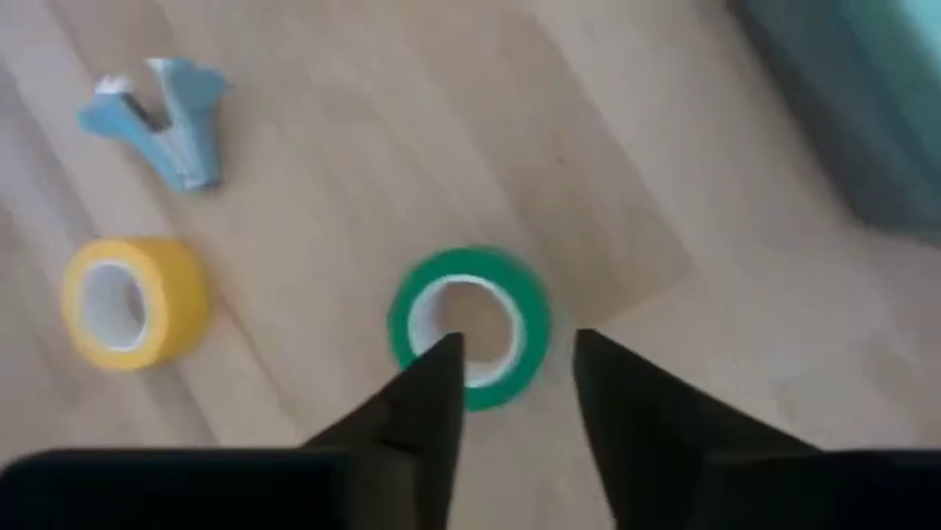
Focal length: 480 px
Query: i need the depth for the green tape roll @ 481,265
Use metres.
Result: 0.176
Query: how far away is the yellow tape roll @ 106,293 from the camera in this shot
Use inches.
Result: 9.1
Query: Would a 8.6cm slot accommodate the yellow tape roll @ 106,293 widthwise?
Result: Yep
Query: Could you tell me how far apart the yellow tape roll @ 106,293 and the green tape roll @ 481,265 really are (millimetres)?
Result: 193
